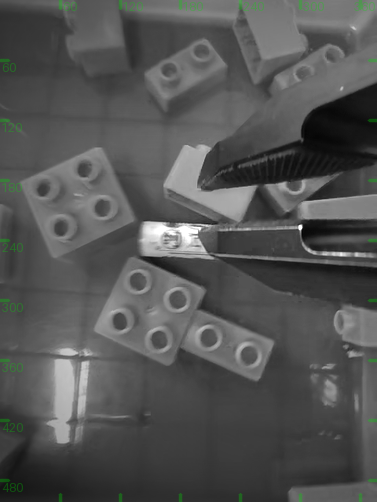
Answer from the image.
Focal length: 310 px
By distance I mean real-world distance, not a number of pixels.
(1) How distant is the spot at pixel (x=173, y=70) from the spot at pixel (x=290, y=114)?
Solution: 10.3 centimetres
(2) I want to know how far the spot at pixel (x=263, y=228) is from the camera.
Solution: 6.7 centimetres
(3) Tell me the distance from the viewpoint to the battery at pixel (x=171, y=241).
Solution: 12.5 centimetres
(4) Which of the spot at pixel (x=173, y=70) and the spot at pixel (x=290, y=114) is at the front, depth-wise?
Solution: the spot at pixel (x=290, y=114)
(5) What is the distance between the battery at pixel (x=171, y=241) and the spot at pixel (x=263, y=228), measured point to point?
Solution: 6.2 centimetres
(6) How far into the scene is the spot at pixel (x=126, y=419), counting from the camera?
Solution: 12.5 centimetres
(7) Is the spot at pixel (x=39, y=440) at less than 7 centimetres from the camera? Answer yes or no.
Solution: no
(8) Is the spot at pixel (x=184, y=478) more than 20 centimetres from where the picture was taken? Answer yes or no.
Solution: no
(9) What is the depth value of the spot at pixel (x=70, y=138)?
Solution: 14.4 centimetres
